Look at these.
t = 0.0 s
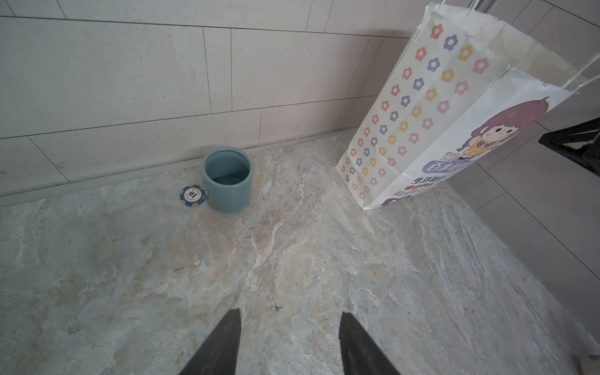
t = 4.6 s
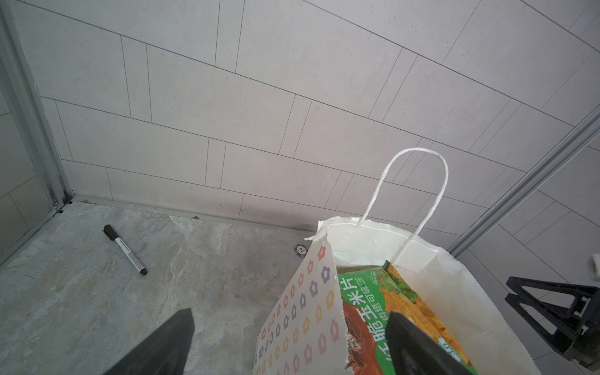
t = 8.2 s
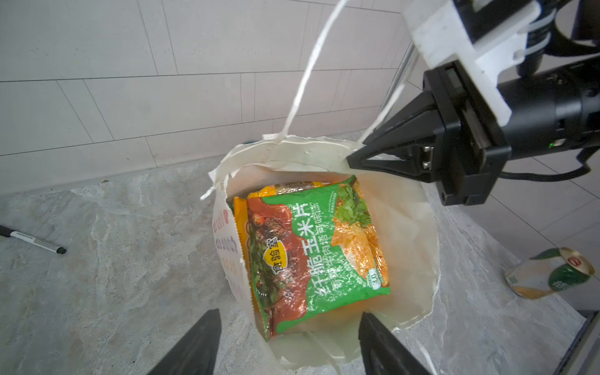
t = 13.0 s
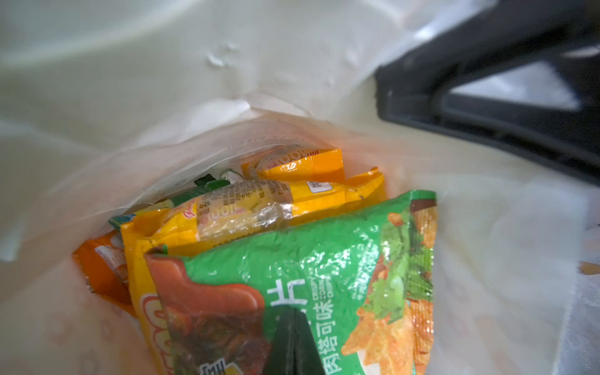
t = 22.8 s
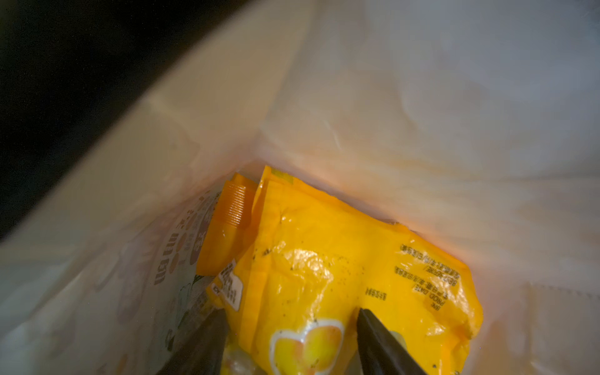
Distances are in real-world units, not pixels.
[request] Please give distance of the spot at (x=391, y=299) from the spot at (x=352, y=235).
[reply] I get 3.5 centimeters.
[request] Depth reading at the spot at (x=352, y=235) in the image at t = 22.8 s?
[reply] I'd say 10.8 centimeters.
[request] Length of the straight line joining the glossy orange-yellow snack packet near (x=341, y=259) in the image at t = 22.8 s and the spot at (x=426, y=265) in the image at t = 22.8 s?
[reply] roughly 4.9 centimeters
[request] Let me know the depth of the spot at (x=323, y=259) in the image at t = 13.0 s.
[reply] Approximately 10.0 centimeters.
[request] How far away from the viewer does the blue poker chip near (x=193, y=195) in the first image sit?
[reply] 36.5 centimeters.
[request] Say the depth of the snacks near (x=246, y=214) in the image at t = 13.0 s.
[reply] Depth: 11.1 centimeters.
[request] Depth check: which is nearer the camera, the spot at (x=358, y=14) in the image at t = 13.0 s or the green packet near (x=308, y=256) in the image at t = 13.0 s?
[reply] The spot at (x=358, y=14) in the image at t = 13.0 s is closest.
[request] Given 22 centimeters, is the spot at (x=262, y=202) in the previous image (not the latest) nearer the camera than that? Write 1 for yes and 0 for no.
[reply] 1
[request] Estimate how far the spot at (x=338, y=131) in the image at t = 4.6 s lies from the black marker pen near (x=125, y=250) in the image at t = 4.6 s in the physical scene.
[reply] Straight line: 50.7 centimeters.
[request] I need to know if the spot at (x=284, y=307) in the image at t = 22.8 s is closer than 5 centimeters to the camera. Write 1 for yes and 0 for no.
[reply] 0
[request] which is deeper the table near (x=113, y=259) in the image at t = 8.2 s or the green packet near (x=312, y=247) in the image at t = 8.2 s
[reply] The table is further away.
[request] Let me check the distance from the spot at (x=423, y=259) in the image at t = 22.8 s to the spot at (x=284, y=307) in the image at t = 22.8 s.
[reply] Roughly 7.8 centimeters in a straight line.
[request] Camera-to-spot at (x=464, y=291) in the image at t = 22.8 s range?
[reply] Around 11.1 centimeters.
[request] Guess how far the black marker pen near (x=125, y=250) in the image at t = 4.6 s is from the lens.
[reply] The depth is 41.0 centimeters.
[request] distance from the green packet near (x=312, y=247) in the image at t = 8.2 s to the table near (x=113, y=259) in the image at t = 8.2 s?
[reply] approx 37.8 centimeters
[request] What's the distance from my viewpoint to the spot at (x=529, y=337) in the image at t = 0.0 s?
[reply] Maybe 36.5 centimeters.
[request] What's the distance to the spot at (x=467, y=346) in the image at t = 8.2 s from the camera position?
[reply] About 38.1 centimeters.
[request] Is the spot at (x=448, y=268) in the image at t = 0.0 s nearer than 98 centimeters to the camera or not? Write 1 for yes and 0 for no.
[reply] 1
